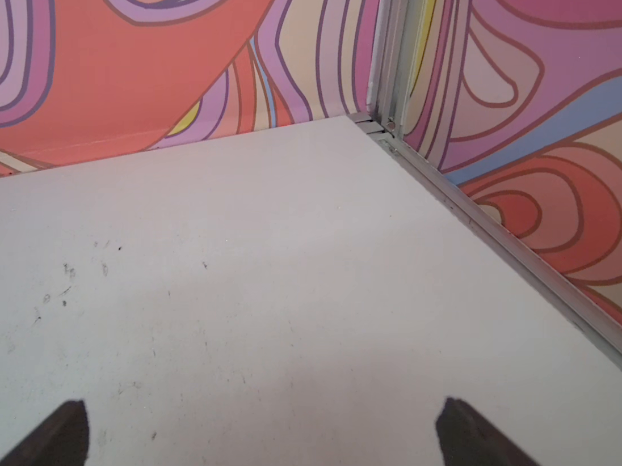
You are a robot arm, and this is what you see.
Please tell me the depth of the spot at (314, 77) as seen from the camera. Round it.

Its depth is about 0.46 m.

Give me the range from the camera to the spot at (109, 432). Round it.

I'd say 0.19 m.

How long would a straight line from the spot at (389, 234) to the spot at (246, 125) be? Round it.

Roughly 0.24 m in a straight line.

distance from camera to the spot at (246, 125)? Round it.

Around 0.46 m.

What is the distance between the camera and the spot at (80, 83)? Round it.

About 0.36 m from the camera.

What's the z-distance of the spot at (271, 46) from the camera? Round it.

0.42 m.

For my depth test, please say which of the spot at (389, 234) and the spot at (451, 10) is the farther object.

The spot at (451, 10), I'd say.

